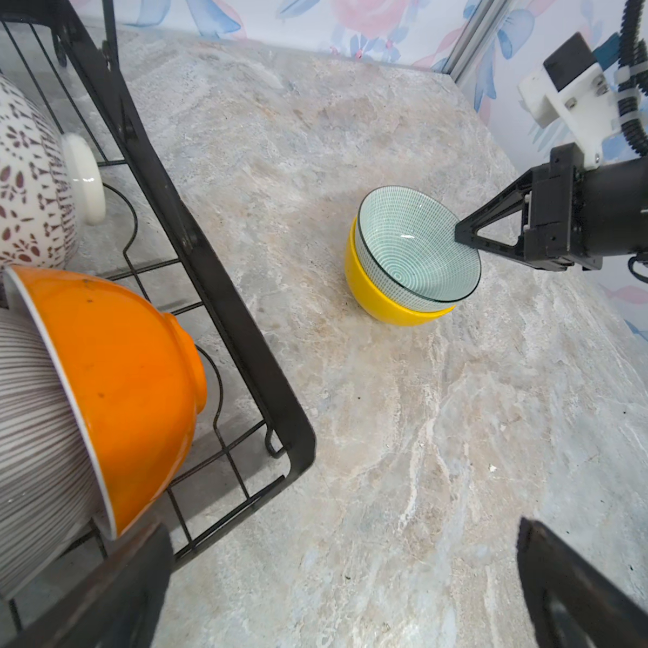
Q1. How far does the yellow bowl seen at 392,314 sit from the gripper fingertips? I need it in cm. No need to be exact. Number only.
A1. 21

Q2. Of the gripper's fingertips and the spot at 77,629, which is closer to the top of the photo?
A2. the gripper's fingertips

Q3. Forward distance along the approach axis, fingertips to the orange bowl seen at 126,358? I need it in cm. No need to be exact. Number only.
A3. 5

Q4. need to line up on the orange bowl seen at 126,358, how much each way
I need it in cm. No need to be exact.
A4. 8 to the left, 2 up

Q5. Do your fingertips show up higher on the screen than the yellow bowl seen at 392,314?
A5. no

